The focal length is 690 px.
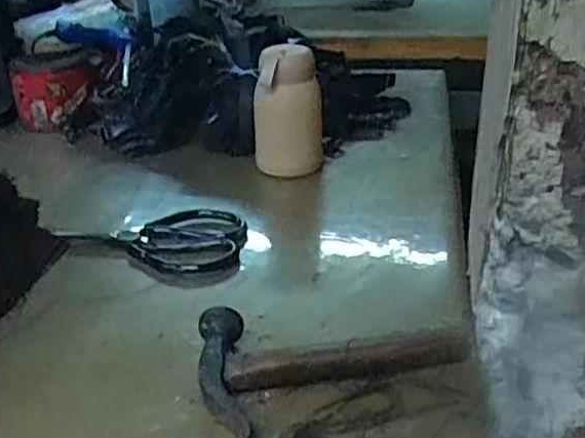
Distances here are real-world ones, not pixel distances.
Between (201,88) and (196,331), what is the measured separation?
429mm

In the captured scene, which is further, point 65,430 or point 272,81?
point 272,81

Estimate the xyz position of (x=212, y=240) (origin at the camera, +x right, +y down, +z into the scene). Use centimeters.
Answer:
(-7.5, 2.0, 65.4)

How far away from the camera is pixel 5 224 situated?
0.59 m

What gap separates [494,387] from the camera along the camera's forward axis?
0.55m

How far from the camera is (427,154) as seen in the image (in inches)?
32.97

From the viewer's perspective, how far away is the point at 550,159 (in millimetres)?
388

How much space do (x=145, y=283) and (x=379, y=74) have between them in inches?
22.41

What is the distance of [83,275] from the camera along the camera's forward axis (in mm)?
606

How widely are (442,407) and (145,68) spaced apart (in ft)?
2.12

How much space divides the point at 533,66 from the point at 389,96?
62.9 centimetres

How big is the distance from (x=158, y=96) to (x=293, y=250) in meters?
0.38

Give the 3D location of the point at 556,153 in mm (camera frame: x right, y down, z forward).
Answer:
(147, -37, 385)

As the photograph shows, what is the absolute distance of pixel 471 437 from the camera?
0.44 metres

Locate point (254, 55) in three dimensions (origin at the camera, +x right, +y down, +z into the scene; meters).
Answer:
(-0.046, -0.194, 0.823)

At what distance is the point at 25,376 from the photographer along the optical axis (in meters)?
0.50

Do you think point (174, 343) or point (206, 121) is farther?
point (206, 121)

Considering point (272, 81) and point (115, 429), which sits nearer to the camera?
point (115, 429)

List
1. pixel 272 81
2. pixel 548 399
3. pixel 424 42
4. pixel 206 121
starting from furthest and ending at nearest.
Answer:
1. pixel 424 42
2. pixel 206 121
3. pixel 272 81
4. pixel 548 399

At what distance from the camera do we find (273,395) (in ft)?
1.56

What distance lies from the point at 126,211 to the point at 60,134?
0.676 feet

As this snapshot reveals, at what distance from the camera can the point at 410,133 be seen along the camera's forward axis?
901mm

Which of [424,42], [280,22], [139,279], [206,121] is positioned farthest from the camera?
[424,42]
